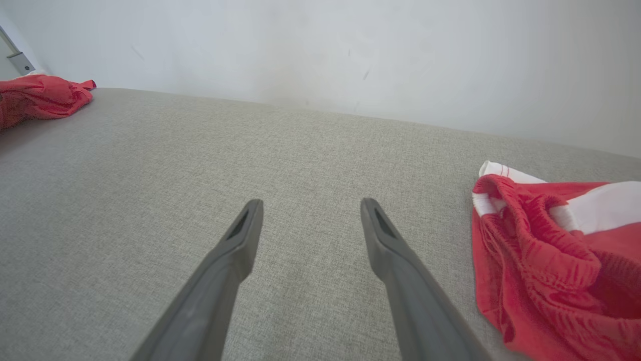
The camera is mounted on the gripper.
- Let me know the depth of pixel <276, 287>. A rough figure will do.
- ~15 cm
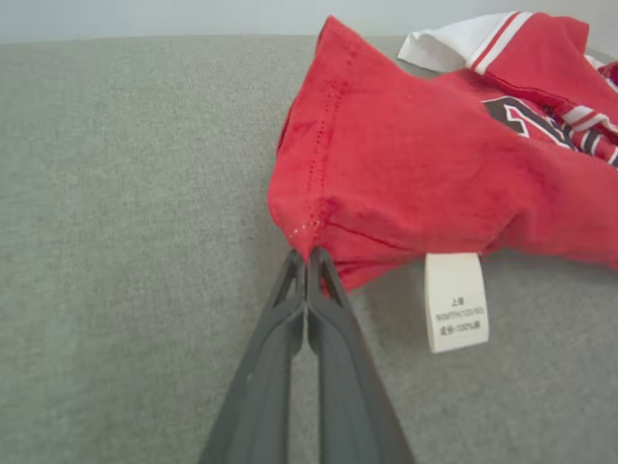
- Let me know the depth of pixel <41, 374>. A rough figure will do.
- ~10 cm
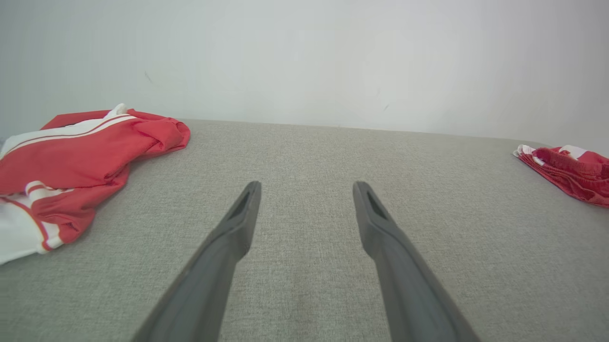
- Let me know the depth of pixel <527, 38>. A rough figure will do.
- ~53 cm
